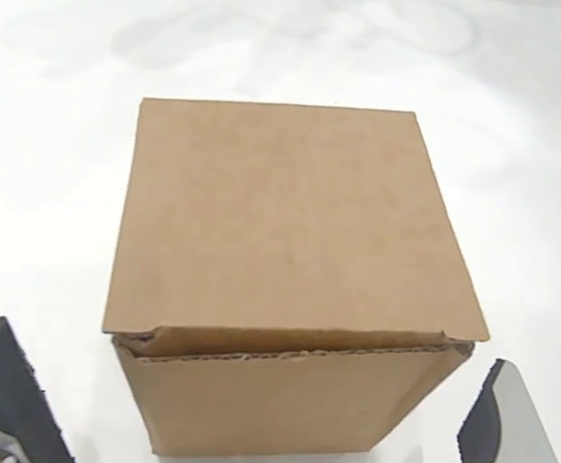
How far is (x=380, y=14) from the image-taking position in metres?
0.36

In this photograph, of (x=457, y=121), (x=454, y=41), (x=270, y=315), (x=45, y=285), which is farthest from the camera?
(x=454, y=41)

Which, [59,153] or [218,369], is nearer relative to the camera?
[218,369]

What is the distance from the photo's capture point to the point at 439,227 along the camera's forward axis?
110 mm

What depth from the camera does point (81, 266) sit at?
0.640 feet

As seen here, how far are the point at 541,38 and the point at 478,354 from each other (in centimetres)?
28.1

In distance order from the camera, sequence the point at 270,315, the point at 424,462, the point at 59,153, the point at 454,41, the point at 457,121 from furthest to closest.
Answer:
the point at 454,41
the point at 457,121
the point at 59,153
the point at 424,462
the point at 270,315

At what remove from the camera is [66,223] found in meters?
0.21

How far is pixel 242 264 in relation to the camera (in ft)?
0.32

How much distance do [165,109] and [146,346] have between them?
7.1 cm

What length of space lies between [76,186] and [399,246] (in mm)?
176

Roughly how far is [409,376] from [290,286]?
35mm

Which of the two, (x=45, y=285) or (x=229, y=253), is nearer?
(x=229, y=253)

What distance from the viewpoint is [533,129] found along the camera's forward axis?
29.4cm

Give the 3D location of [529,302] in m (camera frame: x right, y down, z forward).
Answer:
(0.112, 0.031, 0.208)

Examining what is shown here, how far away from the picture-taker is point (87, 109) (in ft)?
0.87

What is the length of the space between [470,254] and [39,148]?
0.725 feet

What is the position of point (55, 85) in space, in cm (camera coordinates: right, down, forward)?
(-12.9, -8.3, 27.5)

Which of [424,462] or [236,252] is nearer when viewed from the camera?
[236,252]

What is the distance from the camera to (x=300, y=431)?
0.430 feet

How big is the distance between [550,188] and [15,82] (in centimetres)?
30.4

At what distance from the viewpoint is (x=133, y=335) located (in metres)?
0.09

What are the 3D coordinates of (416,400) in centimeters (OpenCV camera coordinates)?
(3.6, 4.3, 11.4)
